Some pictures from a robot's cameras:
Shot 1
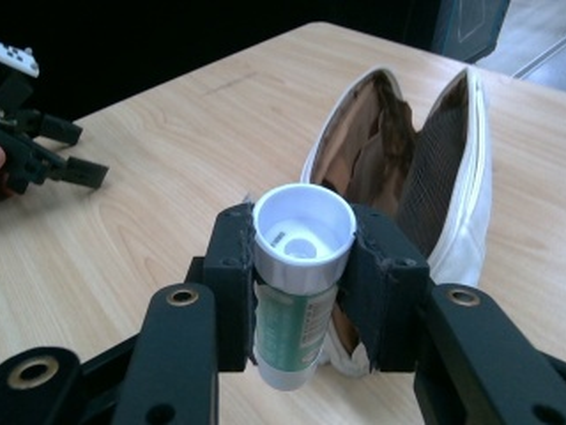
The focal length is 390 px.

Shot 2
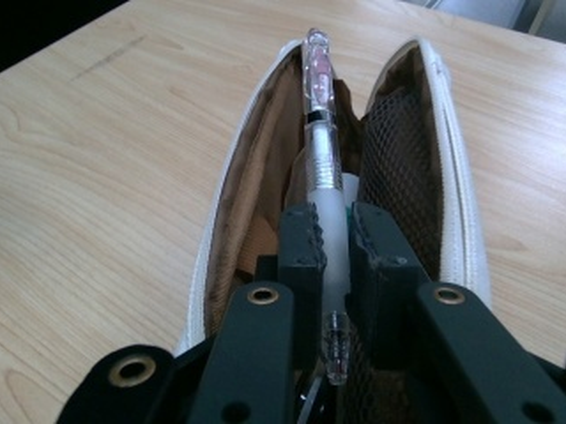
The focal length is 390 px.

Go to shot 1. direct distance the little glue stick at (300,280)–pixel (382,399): 17.0 cm.
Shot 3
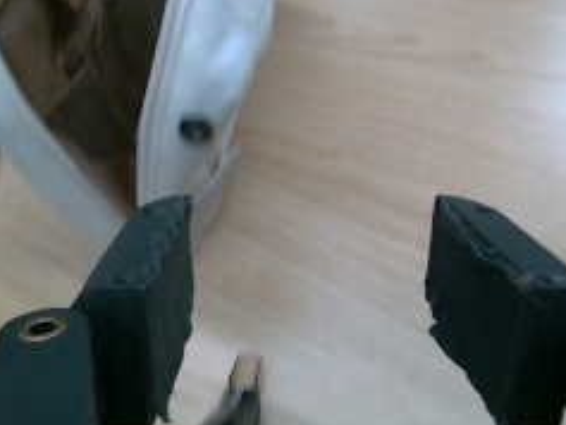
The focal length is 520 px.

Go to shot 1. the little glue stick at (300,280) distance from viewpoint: 8.9 cm.
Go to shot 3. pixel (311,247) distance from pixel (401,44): 13.8 cm.
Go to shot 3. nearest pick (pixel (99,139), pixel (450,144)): Pixel (99,139).
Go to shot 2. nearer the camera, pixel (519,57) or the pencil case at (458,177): The pencil case at (458,177).
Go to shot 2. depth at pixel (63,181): 29.0 cm.
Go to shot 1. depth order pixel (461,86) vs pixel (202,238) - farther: Pixel (202,238).
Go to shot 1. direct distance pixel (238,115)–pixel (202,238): 19.0 cm.
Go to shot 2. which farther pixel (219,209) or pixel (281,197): Pixel (281,197).
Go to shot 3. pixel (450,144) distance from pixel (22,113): 17.4 cm.
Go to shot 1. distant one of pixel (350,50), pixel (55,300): Pixel (350,50).
